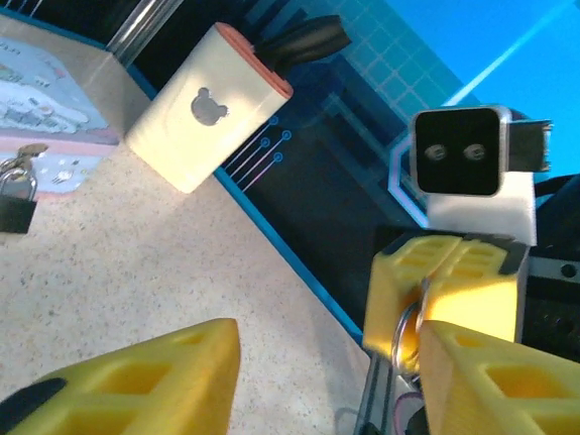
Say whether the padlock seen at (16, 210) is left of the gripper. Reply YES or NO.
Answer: YES
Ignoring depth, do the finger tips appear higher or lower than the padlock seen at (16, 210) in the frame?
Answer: lower
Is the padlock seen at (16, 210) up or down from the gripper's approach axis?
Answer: down
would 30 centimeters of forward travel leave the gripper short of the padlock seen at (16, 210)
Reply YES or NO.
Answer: NO
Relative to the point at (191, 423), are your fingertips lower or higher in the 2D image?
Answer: higher
